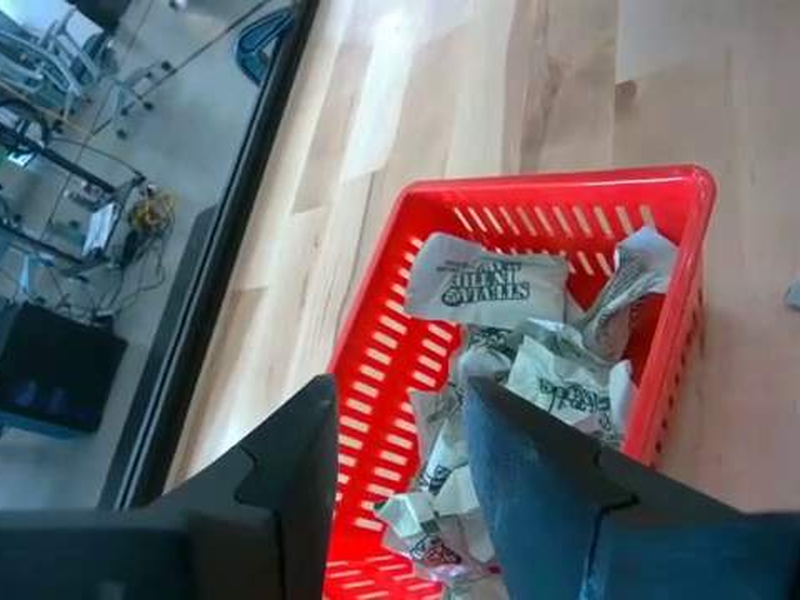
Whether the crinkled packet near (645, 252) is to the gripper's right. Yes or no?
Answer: yes
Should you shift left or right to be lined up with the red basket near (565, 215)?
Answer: right
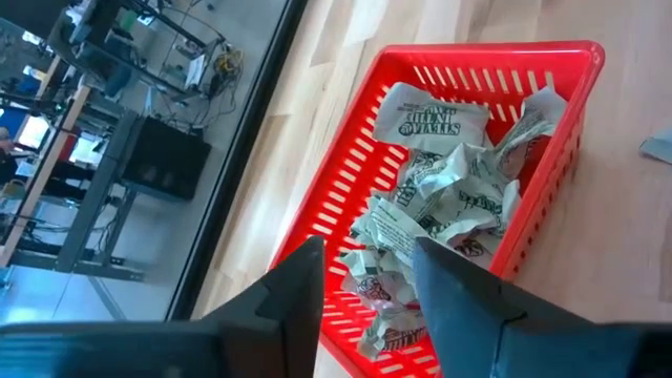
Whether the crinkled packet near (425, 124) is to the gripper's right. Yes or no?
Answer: yes
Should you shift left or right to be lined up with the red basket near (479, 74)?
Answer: right
